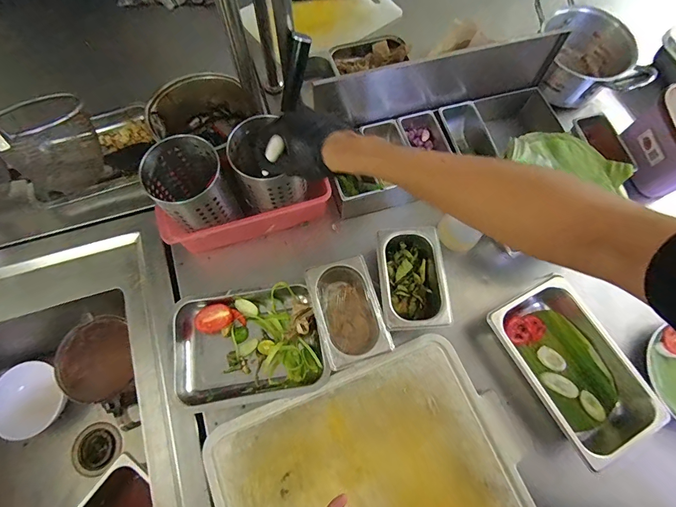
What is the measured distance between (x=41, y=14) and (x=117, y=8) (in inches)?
5.99

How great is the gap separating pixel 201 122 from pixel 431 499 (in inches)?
31.02

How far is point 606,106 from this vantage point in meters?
0.820

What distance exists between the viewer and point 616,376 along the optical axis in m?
0.591

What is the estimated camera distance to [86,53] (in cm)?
85.8

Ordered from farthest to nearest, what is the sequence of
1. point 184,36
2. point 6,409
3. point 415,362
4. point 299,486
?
point 184,36
point 6,409
point 415,362
point 299,486

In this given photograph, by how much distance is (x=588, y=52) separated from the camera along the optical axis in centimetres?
81.5

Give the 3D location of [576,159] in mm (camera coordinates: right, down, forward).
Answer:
(435, -171, 662)

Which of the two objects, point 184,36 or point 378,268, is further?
point 184,36

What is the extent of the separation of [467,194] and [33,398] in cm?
102.0

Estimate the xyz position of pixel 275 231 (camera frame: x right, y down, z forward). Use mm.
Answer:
(-119, -43, 695)

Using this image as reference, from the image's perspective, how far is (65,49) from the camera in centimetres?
83.3

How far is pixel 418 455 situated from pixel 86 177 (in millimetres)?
753

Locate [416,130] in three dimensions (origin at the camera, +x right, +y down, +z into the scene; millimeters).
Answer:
(155, -245, 721)

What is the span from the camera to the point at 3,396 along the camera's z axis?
79.1 centimetres

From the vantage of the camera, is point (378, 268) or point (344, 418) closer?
point (344, 418)

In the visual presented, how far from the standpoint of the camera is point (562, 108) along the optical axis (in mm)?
793

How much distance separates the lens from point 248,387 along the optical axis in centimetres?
59.8

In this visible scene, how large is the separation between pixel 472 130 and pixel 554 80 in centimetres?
20.3

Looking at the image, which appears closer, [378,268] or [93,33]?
[378,268]

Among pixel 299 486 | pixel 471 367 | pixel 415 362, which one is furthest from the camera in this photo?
pixel 471 367

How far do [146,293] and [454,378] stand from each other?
1.813 ft

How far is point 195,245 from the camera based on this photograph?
0.663 metres
